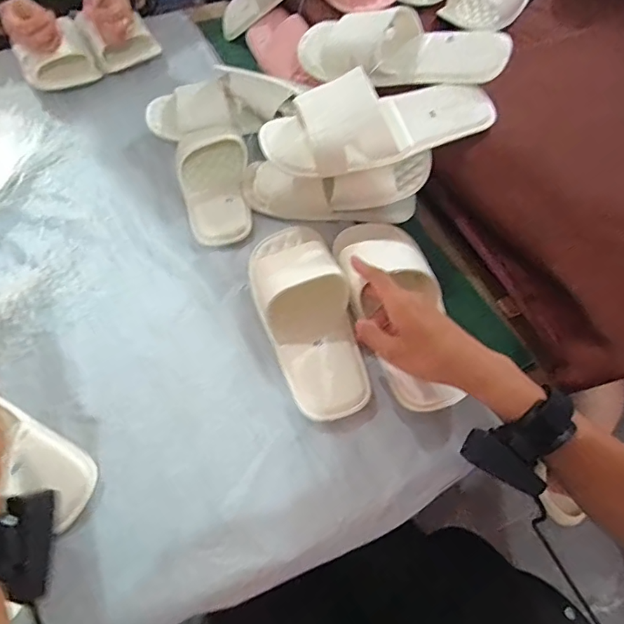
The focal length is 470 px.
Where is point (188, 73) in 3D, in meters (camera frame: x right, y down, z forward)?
(-0.210, -0.406, 0.816)

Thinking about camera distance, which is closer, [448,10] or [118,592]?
[118,592]

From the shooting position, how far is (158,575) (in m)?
0.415

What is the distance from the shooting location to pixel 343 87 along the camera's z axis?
22.09 inches

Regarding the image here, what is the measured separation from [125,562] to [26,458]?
13.9cm

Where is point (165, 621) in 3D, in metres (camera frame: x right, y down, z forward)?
(-0.124, 0.262, 0.396)

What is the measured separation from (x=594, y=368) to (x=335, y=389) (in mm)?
253

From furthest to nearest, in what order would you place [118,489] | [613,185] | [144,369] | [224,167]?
[613,185] > [224,167] > [144,369] > [118,489]

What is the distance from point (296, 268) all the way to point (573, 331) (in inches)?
11.74

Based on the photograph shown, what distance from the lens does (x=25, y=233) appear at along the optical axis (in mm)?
619

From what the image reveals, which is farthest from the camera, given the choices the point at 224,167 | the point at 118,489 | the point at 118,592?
the point at 224,167

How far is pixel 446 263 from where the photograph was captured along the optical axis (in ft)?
2.048

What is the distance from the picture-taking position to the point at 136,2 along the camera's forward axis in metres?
0.847

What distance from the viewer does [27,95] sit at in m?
0.774

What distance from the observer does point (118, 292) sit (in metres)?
0.573

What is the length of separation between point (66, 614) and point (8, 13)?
830 millimetres

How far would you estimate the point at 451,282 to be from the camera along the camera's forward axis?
62.1 cm

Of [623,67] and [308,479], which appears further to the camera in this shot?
[623,67]

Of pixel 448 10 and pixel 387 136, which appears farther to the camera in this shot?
pixel 448 10

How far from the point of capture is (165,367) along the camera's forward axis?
520 millimetres

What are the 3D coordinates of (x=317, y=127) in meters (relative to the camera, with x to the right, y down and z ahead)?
(0.006, -0.216, 0.560)

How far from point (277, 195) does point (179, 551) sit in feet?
1.417

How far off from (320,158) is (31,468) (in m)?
0.438
